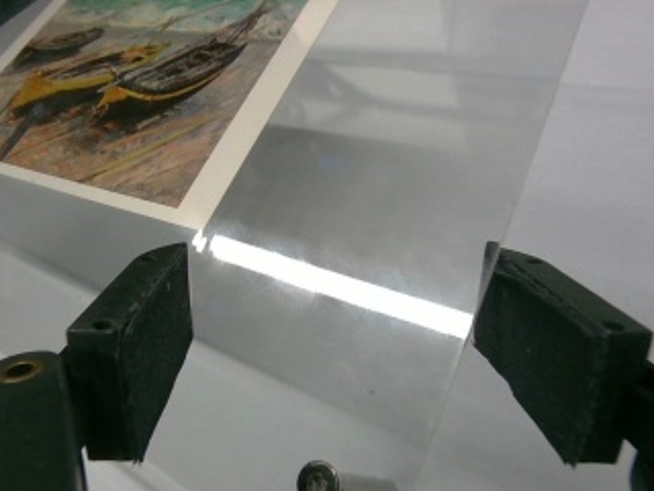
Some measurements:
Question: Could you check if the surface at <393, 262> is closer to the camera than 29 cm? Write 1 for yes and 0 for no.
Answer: 1

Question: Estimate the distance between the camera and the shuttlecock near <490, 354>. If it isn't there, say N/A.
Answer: N/A

